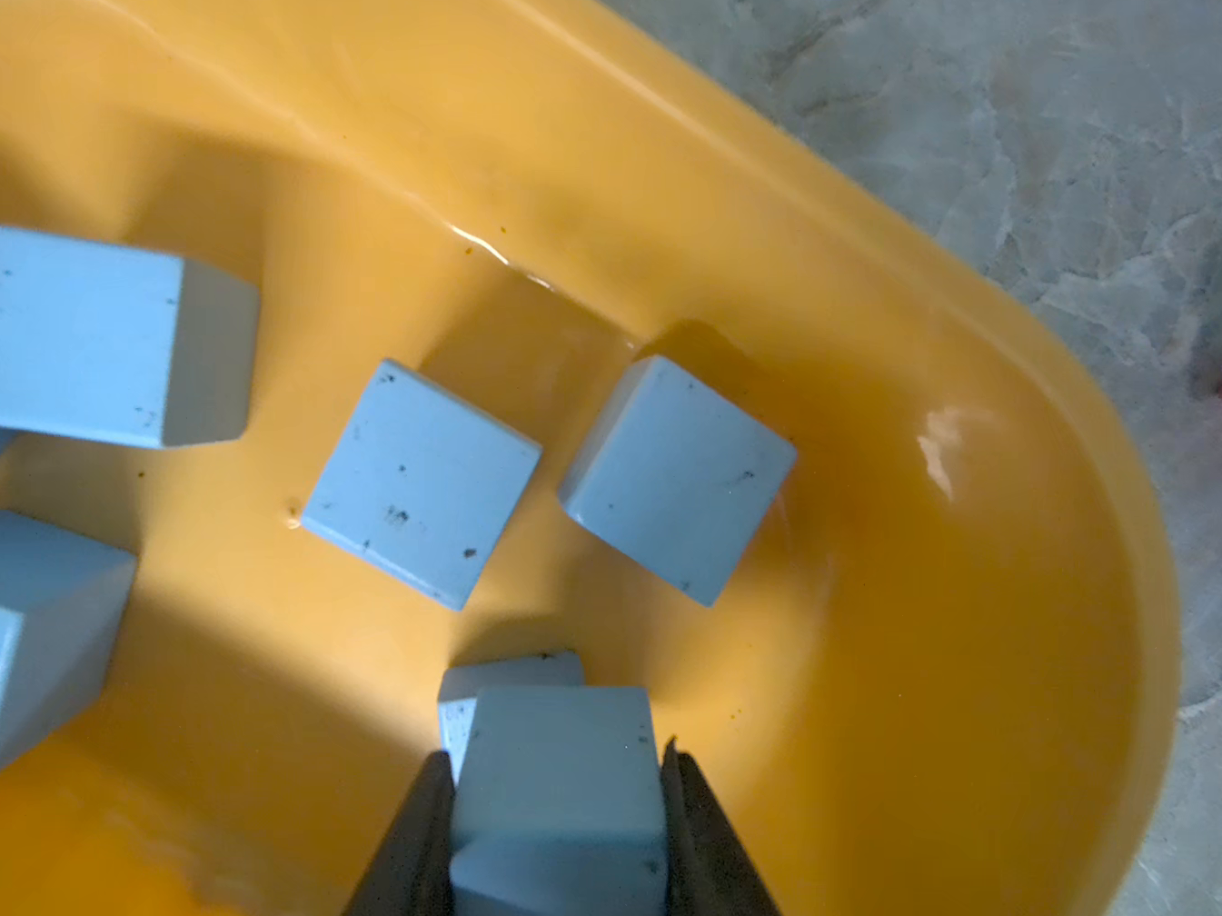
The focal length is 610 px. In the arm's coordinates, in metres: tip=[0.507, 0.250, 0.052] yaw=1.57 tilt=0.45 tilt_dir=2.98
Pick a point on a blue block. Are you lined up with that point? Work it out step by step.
Blue block: at (561, 804)
Spot straight below the gripper: (554, 787)
Offset right in the image: about 0.000 m
Offset up in the image: about 0.006 m (as if seen from straight overhead; perspective puts the point's pixel below the landing spot)
Image right, in the arm's axes = (cos(yaw), sin(yaw)) = (cos(1.57), sin(1.57)) = (0.001, 1.000)
Image up, in the arm's axes = (-sin(yaw), cos(yaw)) = (-1.000, 0.001)
Move = offset right * image right + offset up * image up = 0.000 * (0.001, 1.000) + 0.006 * (-1.000, 0.001) = (-0.006, 0.000) m
New position = tip + move = (0.507, 0.250) + (-0.006, 0.000) = (0.501, 0.250) m
Distance to move = sqrt((-0.006)^2 + 0.000^2) = 0.006 m
Lined up (within 0.02 m)? 0.006 < 0.02, so yes
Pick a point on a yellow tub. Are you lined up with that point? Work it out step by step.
Yellow tub: at (983, 323)
Spot straight below the gripper: (554, 787)
Offset right in the image: about 0.048 m
Offset up in the image: about 0.063 m
Image right, in the arm's axes = (cos(yaw), sin(yaw)) = (cos(1.57), sin(1.57)) = (0.001, 1.000)
Image up, in the arm's axes = (-sin(yaw), cos(yaw)) = (-1.000, 0.001)
Move = offset right * image right + offset up * image up = 0.048 * (0.001, 1.000) + 0.063 * (-1.000, 0.001) = (-0.063, 0.048) m
New position = tip + move = (0.507, 0.250) + (-0.063, 0.048) = (0.444, 0.298) m
Distance to move = sqrt((-0.063)^2 + 0.048^2) = 0.079 m
Lined up (within 0.02 m)? 0.079 >= 0.02, so no
